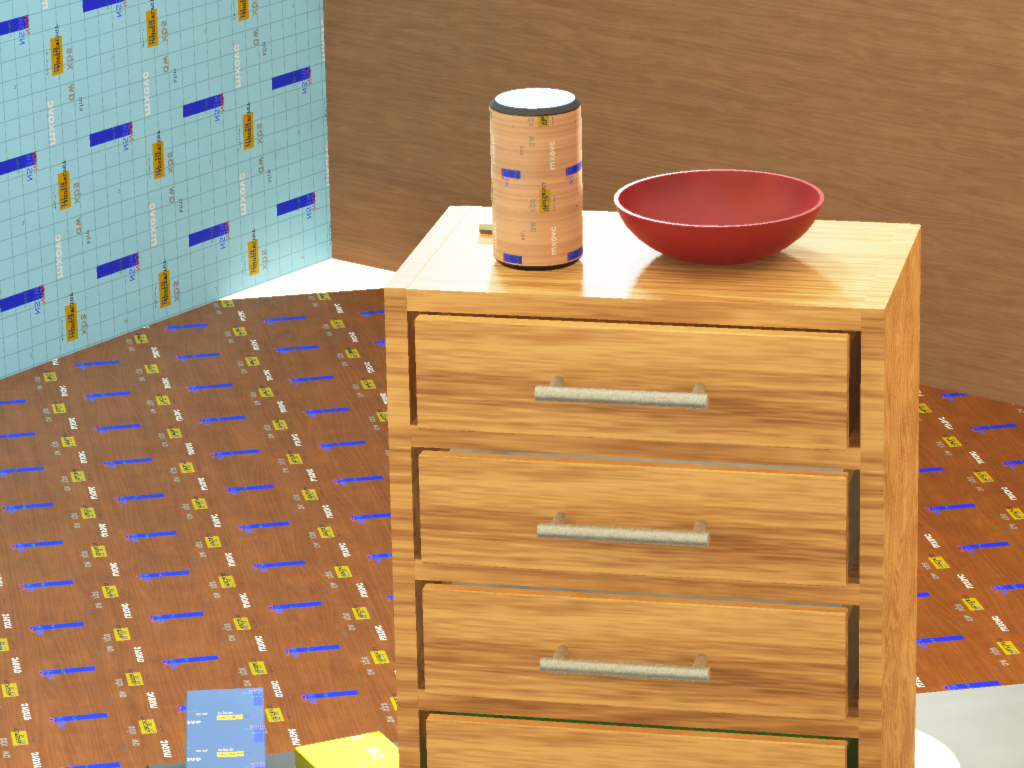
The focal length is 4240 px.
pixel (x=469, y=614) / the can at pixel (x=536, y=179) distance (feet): 1
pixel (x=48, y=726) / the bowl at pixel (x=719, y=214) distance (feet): 10
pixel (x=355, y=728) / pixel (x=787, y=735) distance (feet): 9
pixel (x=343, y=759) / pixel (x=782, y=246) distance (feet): 2
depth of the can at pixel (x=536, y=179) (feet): 10
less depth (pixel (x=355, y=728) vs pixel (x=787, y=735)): pixel (x=787, y=735)
